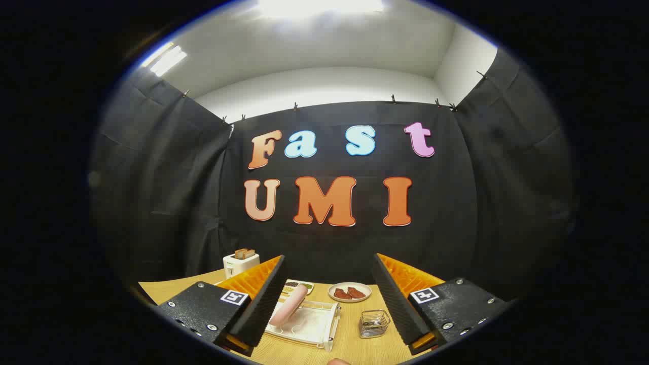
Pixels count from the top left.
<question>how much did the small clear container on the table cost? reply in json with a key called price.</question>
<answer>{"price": "can't tell from the photo"}</answer>
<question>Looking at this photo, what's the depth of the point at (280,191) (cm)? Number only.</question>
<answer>93.9</answer>
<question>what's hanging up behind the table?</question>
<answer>there are black curtains with big colorful letters on them behind the table.</answer>
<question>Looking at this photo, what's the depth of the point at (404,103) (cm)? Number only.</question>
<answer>93.1</answer>
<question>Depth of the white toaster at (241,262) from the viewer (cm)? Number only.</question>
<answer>56.3</answer>
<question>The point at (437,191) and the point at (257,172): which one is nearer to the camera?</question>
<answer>point at (437,191)</answer>
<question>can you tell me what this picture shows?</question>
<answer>it's a fisheye view past two black and orange gripper fingers, looking at a table with a few food-like items and containers, with colorful letters on a dark backdrop behind it.</answer>
